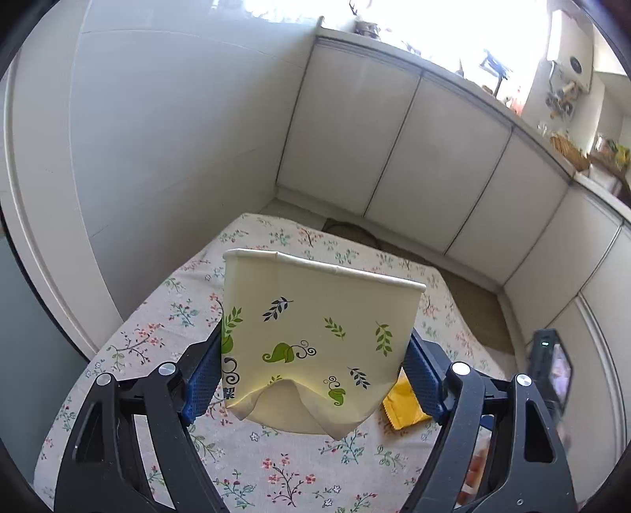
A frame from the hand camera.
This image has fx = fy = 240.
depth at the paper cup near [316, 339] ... 3.6 inches
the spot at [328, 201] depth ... 39.1 inches
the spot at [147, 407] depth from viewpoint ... 1.9 inches
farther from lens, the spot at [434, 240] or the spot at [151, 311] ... the spot at [434, 240]
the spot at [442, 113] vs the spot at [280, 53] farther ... the spot at [442, 113]
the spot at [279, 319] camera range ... 3.5 inches
